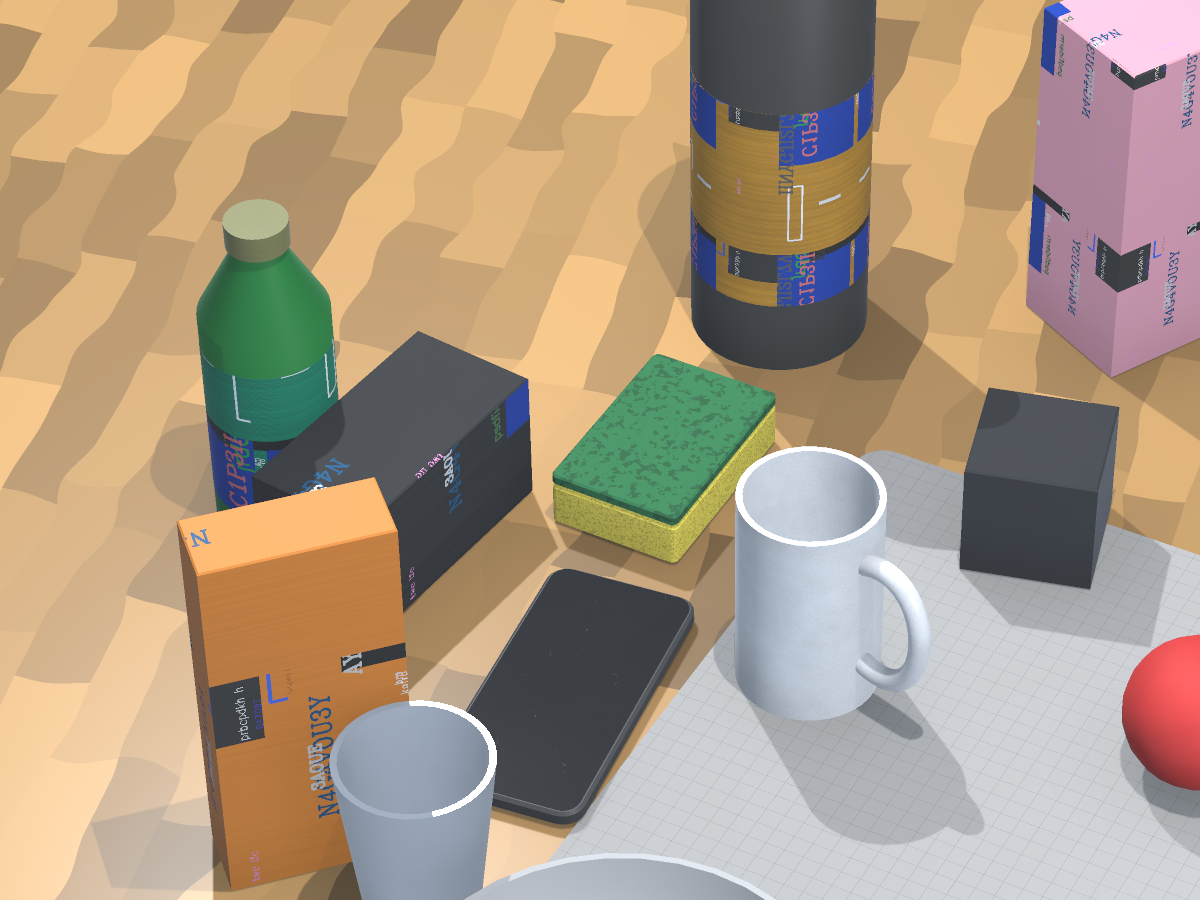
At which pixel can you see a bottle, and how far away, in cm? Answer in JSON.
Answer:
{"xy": [261, 348], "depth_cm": 187.8}

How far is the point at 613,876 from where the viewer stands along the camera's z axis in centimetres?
171.9

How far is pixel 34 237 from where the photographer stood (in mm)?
2137

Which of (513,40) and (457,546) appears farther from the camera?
(513,40)

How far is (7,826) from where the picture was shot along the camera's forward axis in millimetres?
1817

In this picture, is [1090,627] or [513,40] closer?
[1090,627]

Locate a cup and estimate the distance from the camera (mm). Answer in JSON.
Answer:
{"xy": [416, 800], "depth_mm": 1767}

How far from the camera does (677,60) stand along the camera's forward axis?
7.368ft

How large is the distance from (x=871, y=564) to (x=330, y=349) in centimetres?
28.1

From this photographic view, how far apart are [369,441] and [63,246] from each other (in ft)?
0.994

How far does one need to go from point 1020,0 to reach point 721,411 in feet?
1.382

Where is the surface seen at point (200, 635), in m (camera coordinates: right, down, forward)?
(-0.163, 0.076, 1.696)

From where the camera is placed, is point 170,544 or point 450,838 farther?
point 170,544

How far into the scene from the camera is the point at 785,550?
1.793 meters

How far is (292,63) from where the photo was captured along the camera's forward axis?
88.59 inches

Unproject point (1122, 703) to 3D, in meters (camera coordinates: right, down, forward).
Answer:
(0.229, 0.111, 1.816)

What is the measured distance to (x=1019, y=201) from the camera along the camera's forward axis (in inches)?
84.46

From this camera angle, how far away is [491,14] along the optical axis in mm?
2282

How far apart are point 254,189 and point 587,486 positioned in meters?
0.326
